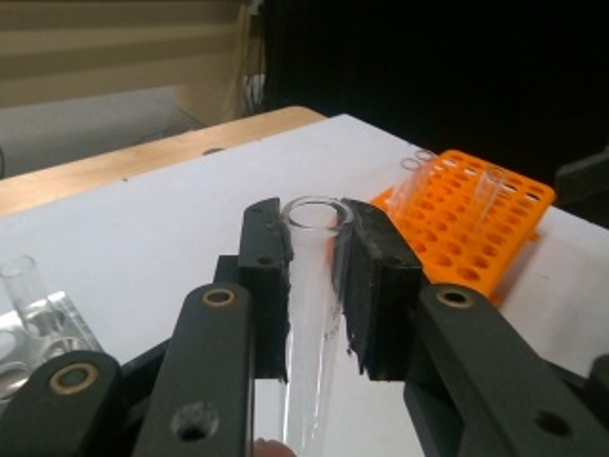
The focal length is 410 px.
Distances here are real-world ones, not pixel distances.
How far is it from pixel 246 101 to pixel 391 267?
198.1 cm

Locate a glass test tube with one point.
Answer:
(309, 315)

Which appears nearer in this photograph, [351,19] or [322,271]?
[322,271]

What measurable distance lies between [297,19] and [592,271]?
1251 mm

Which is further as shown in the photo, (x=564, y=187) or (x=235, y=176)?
(x=235, y=176)

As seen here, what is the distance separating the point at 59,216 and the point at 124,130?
1.776m

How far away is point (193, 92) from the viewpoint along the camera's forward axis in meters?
2.100

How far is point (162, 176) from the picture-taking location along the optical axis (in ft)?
1.491

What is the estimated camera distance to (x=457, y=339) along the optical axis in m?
0.064

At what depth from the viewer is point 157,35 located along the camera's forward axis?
1.523 m

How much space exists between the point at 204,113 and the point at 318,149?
5.522 ft

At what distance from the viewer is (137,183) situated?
0.434m

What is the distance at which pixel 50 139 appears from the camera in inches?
69.31

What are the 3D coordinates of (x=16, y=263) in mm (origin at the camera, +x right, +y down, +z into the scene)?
(-128, 16, 171)

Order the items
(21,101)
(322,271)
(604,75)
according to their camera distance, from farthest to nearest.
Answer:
1. (21,101)
2. (604,75)
3. (322,271)

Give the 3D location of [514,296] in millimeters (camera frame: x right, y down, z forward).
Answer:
(188, 61, 389)

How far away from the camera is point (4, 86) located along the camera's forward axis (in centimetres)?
124.4

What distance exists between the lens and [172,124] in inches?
82.30
